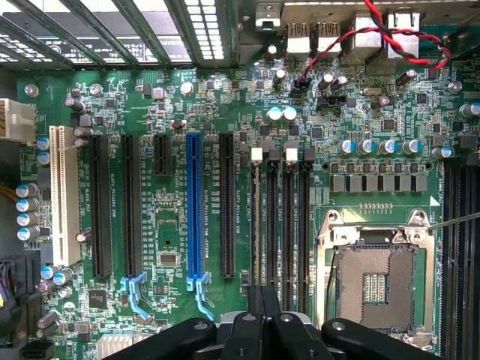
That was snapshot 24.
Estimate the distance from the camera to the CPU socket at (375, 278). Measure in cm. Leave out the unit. 19.1
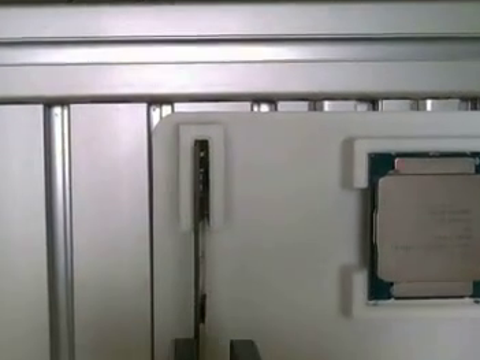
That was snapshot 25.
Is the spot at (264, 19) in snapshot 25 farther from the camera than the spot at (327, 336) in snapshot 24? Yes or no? yes
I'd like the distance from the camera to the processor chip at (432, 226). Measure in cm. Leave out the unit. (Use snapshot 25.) 19.7
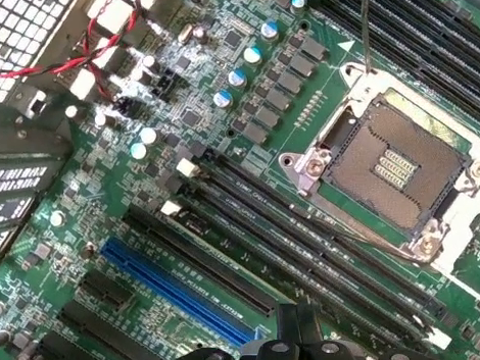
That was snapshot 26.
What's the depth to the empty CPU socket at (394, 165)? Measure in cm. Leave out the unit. 20.3
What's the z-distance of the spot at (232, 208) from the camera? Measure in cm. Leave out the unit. 21.0
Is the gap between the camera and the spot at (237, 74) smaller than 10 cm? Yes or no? no
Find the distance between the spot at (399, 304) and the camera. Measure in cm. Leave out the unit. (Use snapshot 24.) 19.1
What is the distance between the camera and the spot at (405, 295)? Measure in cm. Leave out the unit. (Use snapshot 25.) 20.1
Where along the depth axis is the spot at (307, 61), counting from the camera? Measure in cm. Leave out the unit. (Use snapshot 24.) 18.6
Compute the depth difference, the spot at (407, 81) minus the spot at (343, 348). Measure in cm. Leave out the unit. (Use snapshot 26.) 9.0
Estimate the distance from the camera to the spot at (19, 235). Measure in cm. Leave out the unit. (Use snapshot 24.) 18.4
